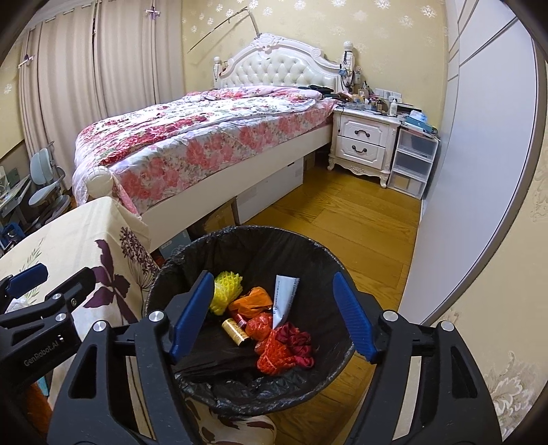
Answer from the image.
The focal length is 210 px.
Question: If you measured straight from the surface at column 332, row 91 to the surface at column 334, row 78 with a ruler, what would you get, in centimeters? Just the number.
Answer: 22.5

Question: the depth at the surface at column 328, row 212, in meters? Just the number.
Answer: 1.303

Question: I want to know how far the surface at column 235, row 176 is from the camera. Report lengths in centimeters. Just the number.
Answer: 96.3

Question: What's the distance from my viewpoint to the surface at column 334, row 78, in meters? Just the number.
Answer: 1.595

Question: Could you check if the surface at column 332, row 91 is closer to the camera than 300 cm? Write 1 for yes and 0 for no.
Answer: 1

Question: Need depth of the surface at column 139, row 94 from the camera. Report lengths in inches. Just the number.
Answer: 80.7

